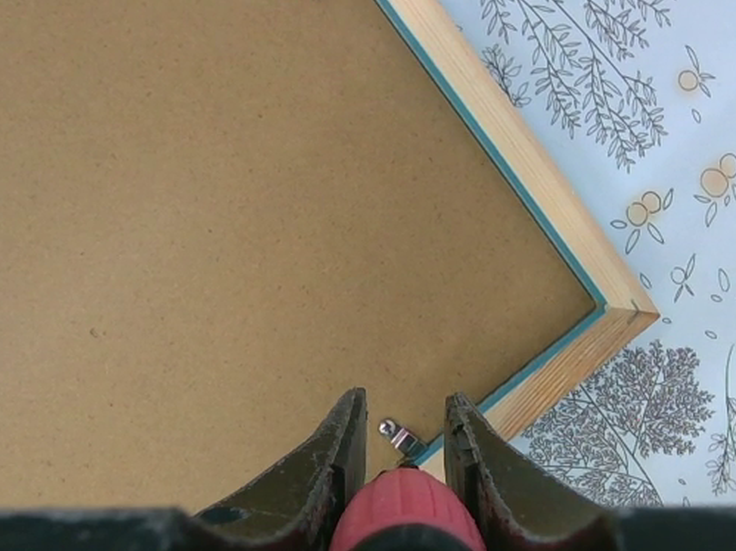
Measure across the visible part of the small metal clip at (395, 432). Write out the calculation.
Real size ≈ 2.0 cm
Opposite edges: (383, 419), (419, 456)
Size in the image = sqrt((419 - 383)^2 + (456 - 419)^2) = 52 px
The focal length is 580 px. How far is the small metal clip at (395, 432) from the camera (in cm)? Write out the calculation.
Distance = focal length * real size / size in the image = 580 * 2.0 / 52 = 22.3 cm
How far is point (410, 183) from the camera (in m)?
0.214
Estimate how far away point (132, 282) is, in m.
0.205
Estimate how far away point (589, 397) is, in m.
0.240
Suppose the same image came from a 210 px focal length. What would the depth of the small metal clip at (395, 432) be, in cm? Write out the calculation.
Distance = focal length * real size / size in the image = 210 * 2.0 / 52 = 8.1 cm
